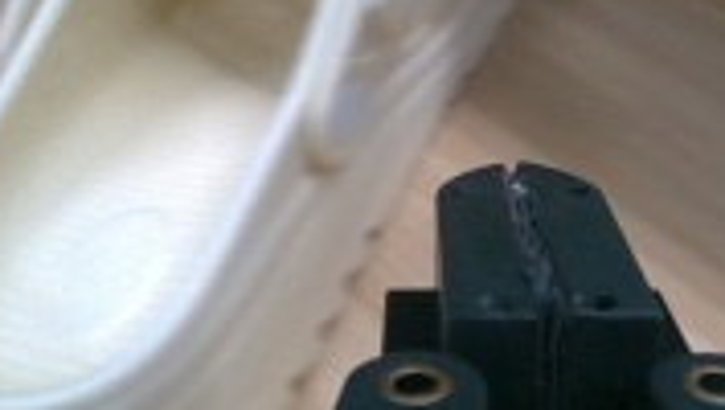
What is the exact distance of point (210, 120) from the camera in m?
0.266

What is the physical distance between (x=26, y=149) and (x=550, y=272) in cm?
18.3

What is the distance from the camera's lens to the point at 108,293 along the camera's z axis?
220 mm

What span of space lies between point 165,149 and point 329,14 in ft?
0.264

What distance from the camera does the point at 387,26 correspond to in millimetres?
210

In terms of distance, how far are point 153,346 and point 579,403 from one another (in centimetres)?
11.3

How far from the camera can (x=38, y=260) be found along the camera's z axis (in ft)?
0.737

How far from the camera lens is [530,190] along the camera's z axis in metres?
0.106

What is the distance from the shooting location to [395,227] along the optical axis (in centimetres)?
25.1

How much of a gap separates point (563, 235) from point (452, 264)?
0.013 m

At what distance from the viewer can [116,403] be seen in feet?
0.567

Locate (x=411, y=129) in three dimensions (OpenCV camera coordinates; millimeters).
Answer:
(15, -22, 257)

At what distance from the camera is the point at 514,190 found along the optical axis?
10.8 cm

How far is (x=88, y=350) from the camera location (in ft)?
0.686

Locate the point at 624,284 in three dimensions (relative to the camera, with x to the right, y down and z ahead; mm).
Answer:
(25, 7, 82)

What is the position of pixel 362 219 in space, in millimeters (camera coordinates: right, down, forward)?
(1, 4, 238)

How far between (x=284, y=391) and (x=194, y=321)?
47 millimetres

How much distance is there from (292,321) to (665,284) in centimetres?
9.7
